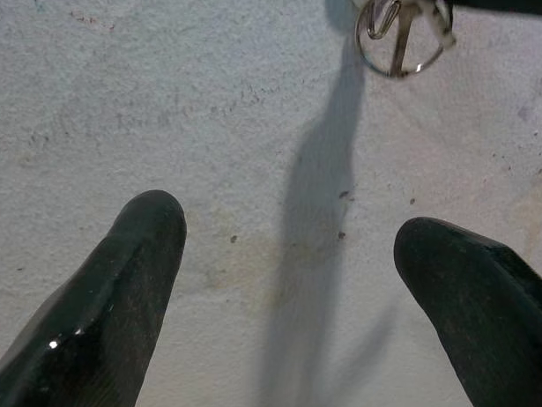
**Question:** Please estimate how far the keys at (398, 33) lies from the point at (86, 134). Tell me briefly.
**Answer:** Roughly 146 millimeters in a straight line.

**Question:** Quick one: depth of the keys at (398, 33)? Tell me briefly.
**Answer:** Somewhere near 170 millimeters.

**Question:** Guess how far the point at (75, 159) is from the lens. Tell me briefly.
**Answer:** Estimated at 143 millimeters.

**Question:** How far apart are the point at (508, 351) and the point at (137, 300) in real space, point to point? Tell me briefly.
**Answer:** Roughly 68 millimeters in a straight line.

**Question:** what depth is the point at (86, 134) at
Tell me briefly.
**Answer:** Close to 141 millimeters.

